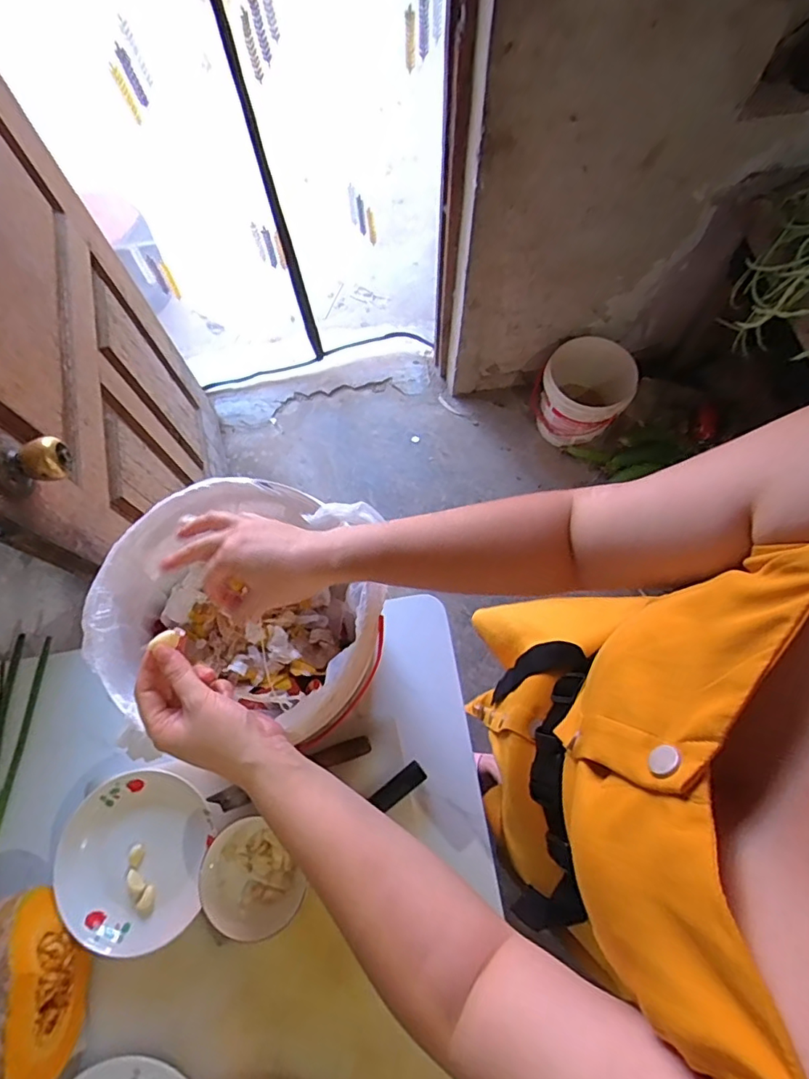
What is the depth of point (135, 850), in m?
0.62
